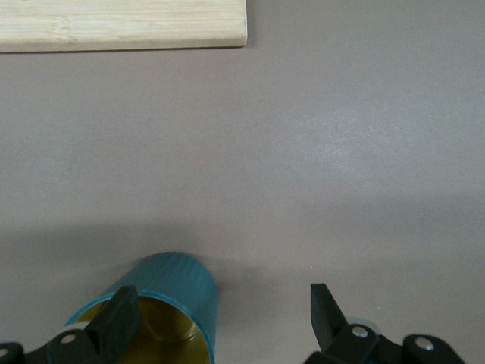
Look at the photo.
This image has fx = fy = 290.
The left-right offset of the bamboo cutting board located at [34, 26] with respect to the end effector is 15 cm to the left.
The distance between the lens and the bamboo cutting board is 22 cm.
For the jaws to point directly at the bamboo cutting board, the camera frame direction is up.
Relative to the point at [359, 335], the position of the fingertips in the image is higher.
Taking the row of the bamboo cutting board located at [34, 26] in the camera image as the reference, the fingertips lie below it.
